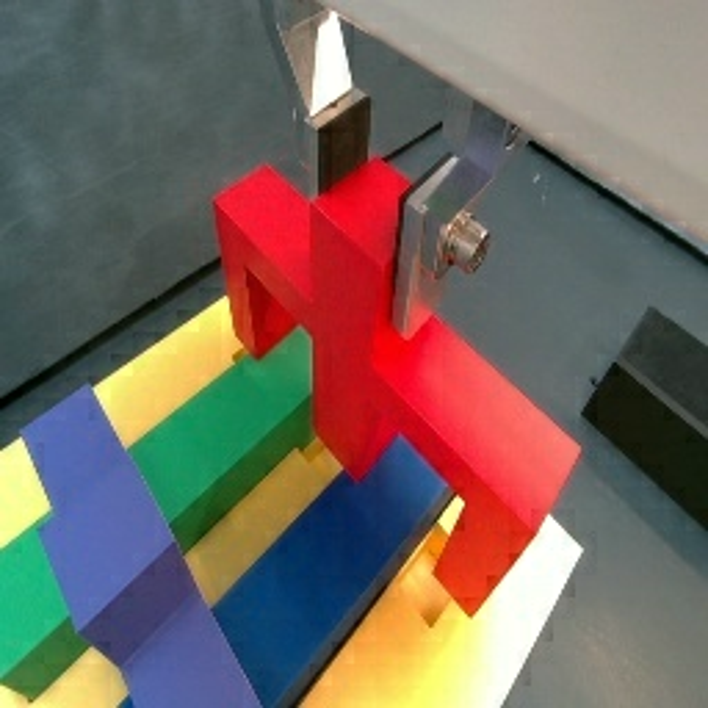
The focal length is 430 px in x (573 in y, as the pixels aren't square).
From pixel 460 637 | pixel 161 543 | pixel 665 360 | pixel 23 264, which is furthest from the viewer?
pixel 665 360

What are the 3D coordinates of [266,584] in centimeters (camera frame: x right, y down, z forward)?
(-3.1, 6.8, 17.2)

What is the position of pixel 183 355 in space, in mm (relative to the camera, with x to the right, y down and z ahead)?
(-97, -1, 260)

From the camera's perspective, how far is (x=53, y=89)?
30.5cm

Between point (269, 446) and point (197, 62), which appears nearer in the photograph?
point (269, 446)

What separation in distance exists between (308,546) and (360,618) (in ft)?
0.146

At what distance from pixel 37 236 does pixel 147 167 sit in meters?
0.087

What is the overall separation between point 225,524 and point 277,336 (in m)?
0.076

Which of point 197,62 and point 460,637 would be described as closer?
point 460,637

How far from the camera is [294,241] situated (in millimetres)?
169

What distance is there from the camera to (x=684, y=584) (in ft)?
0.878

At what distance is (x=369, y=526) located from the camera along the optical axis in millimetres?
187

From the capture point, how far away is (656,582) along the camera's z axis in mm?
267

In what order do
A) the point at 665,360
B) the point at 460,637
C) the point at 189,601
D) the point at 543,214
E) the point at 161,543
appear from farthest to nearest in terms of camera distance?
the point at 543,214 > the point at 665,360 > the point at 460,637 > the point at 189,601 > the point at 161,543

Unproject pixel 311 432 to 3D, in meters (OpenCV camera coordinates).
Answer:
(-0.019, 0.032, 0.242)

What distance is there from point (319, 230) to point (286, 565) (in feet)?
0.339

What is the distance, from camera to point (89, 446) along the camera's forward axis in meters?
0.179

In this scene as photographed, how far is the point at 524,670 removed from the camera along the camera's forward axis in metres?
0.237

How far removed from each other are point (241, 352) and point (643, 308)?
1.183ft

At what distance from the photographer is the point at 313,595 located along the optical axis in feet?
0.561

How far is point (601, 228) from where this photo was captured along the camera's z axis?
45.0 centimetres

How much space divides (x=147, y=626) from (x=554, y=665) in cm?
21.5

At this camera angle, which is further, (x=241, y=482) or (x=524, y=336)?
(x=524, y=336)
